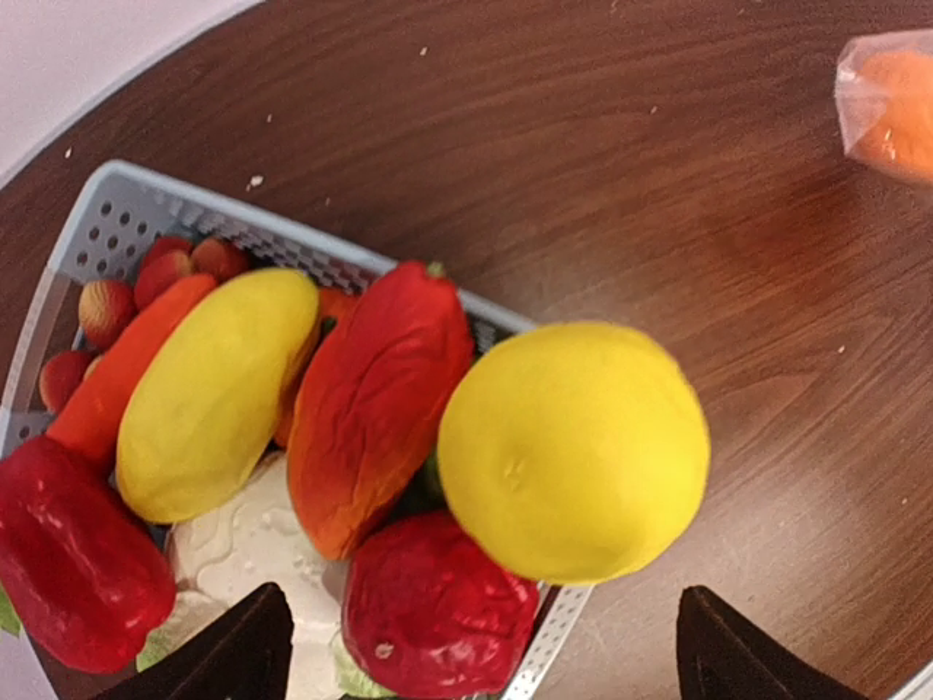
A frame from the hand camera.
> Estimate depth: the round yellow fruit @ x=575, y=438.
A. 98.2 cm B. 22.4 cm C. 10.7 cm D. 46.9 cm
C. 10.7 cm
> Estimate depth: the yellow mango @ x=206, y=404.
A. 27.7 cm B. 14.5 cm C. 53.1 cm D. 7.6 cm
B. 14.5 cm
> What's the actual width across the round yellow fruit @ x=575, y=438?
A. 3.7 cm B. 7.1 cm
B. 7.1 cm
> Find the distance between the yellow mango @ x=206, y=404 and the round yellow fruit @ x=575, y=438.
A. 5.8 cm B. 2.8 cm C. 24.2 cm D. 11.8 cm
D. 11.8 cm
